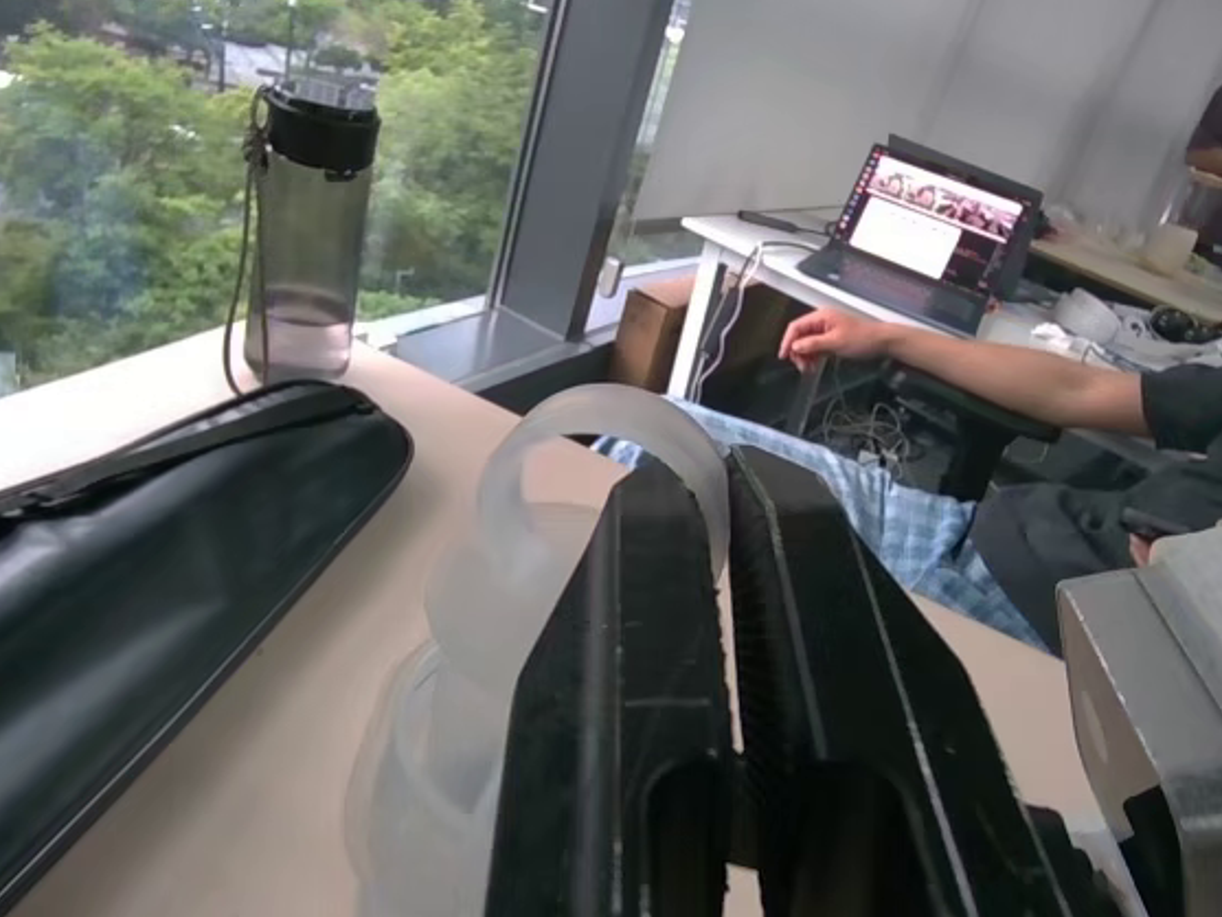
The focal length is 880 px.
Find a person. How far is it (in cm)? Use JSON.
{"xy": [1218, 406], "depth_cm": 93.2}
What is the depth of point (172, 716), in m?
0.306
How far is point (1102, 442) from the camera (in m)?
1.012
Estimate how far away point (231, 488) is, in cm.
39.6
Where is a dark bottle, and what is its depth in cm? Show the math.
Location: (306, 231)
Edge pixels: (246, 223), (362, 238)
Span in pixels = sqrt((362 - 246)^2 + (238 - 223)^2) = 117 px
Physical span ≈ 6.4 cm
Distance from the camera = focal length * physical span / span in pixels = 880 * 6.4 / 117 = 48.1 cm
